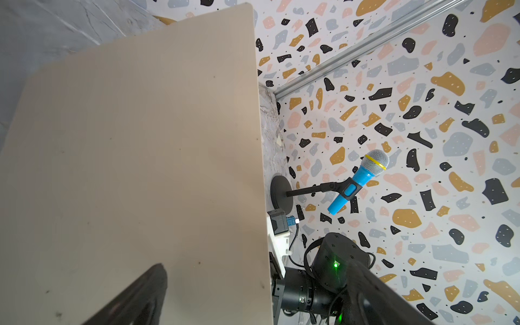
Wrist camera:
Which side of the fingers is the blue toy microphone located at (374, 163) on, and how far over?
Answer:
Probably 26.2 cm right.
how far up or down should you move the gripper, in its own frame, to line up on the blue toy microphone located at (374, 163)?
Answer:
It's 7.8 cm down.
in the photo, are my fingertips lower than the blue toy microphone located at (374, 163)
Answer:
Yes.
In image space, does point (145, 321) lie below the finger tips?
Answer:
Yes.
